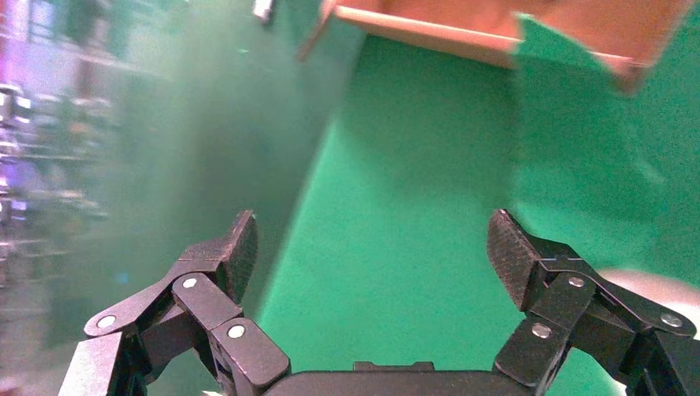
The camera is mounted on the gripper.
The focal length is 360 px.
| pixel (331, 354) depth (from camera) | 11.6 inches |
| pixel (385, 315) vs pixel (285, 297) nearer camera | Pixel (385, 315) |
| pixel (331, 354) to pixel (485, 63) dist | 9.6 inches |
| pixel (363, 137) farther than pixel (625, 247) by | 3.6 inches |
| Euclidean pixel (363, 137)–pixel (625, 247) | 6.9 inches |
| camera-to-pixel (320, 325) distance | 11.9 inches |
| pixel (485, 63) z-depth | 8.6 inches |
